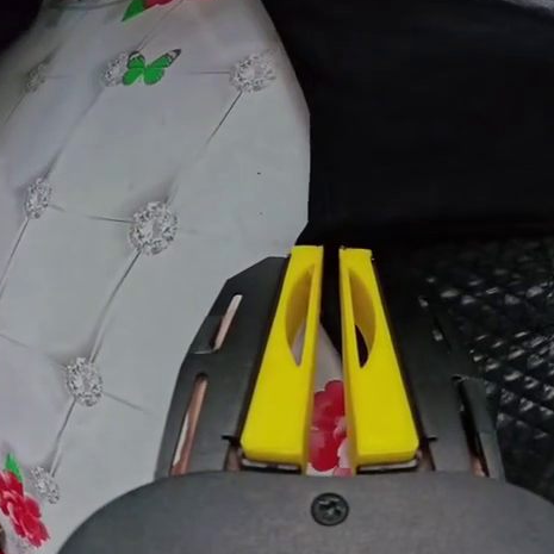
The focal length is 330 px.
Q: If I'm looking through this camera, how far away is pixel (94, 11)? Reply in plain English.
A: The estimated depth of pixel (94, 11) from the camera is 25.2cm.
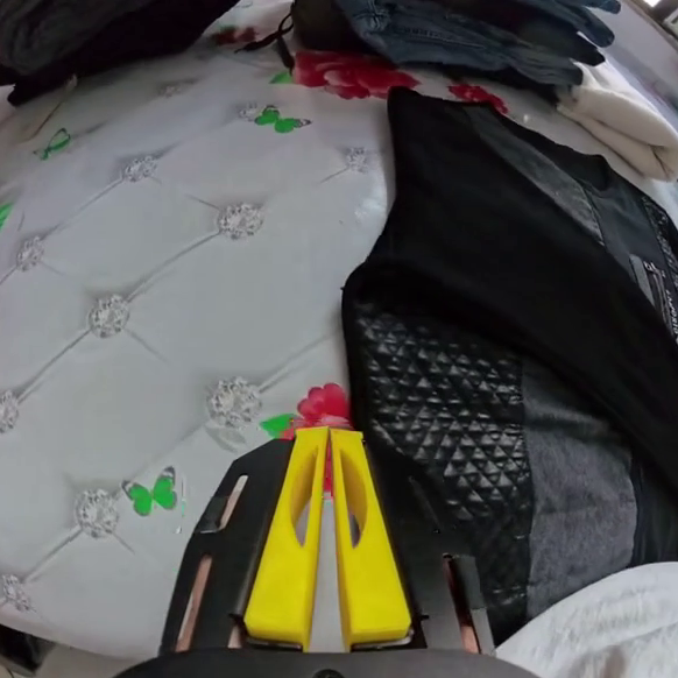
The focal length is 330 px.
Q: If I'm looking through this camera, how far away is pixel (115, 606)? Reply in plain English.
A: The estimated depth of pixel (115, 606) from the camera is 13.9cm.
